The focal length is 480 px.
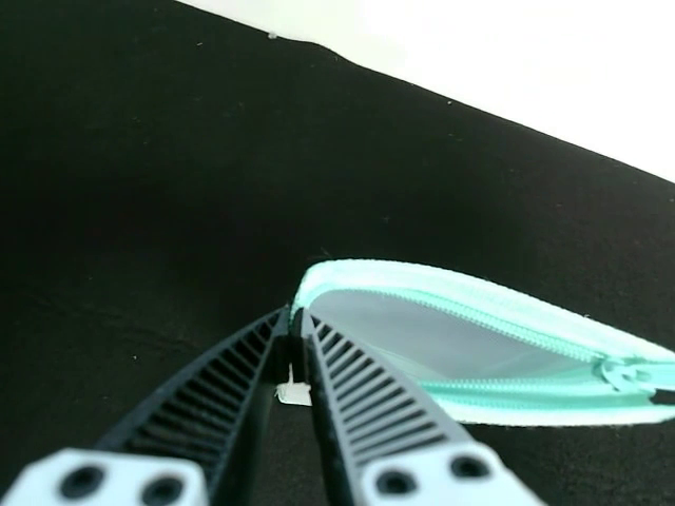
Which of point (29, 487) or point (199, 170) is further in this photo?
point (199, 170)

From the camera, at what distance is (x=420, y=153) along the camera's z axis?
1.147 feet

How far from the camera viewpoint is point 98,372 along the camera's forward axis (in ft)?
0.909

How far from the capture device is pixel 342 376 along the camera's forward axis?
102mm

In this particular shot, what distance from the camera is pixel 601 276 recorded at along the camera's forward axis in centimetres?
35.1

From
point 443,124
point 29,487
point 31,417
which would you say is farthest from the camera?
point 443,124

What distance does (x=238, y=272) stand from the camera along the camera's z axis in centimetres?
30.4

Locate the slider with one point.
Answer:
(621,373)

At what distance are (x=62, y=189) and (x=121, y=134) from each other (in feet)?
0.166

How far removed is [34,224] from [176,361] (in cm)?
12.0

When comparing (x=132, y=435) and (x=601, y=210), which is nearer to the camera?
(x=132, y=435)

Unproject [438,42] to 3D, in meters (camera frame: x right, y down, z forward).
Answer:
(0.086, -0.158, 0.373)

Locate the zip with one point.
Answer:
(506, 316)

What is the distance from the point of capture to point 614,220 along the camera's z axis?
364mm

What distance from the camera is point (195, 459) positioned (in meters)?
0.082

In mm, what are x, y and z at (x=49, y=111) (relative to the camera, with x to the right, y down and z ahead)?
(-179, -87, 310)

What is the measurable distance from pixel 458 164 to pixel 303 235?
12.9 centimetres

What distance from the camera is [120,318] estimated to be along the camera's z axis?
286 millimetres

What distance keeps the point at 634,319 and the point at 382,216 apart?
19.8 centimetres
